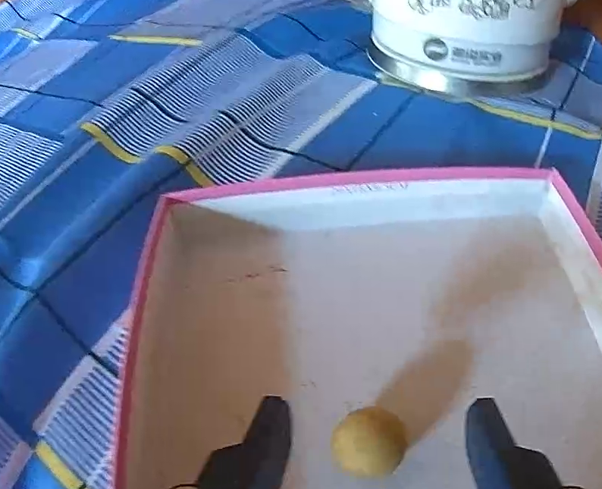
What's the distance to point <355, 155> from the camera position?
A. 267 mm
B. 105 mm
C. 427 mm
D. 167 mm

A

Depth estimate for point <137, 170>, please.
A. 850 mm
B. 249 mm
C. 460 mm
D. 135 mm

B

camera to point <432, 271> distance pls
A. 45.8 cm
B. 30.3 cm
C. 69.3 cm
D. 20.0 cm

D

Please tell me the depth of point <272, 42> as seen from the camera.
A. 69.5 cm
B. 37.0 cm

B

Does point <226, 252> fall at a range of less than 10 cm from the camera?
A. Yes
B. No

B

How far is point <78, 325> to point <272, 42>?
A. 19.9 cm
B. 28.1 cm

B

